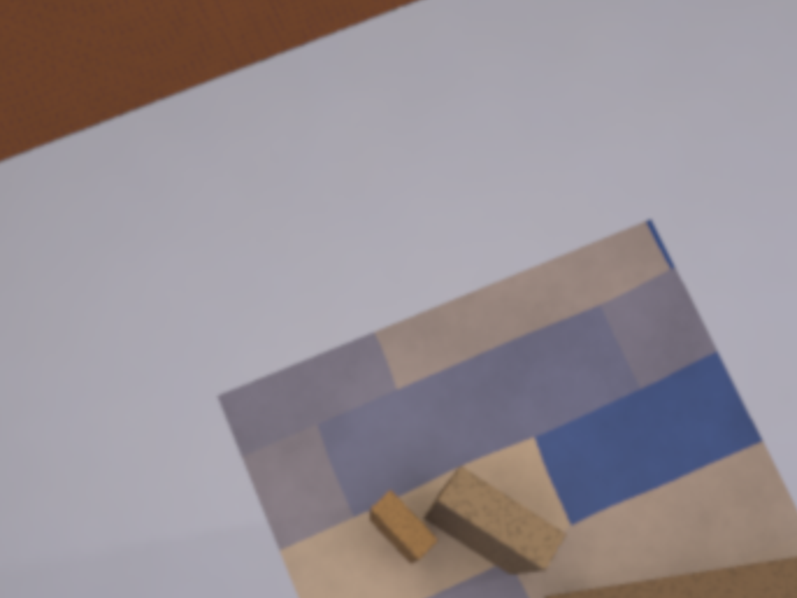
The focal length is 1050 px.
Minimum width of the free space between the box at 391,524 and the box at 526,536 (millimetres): 9
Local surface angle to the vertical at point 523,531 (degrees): 90
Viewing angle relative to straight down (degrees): 16
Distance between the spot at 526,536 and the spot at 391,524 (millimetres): 72
